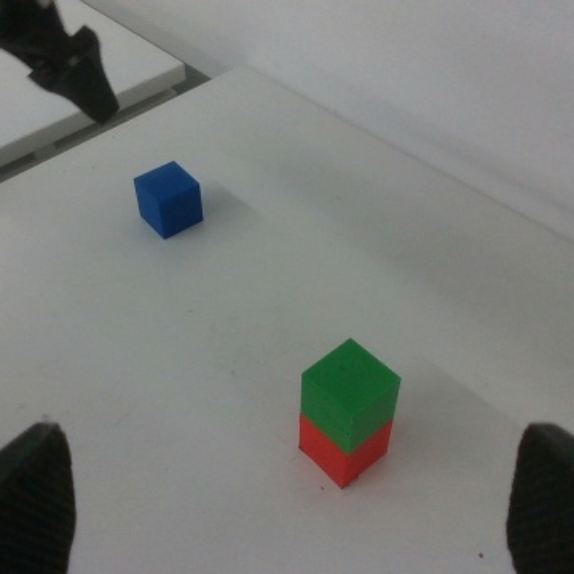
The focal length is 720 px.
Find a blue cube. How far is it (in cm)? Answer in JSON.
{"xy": [166, 185], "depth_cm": 72.0}
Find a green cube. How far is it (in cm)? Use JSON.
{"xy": [351, 385], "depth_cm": 49.4}
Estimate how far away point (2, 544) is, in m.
0.09
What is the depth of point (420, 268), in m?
0.71
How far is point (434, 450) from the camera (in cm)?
57.7
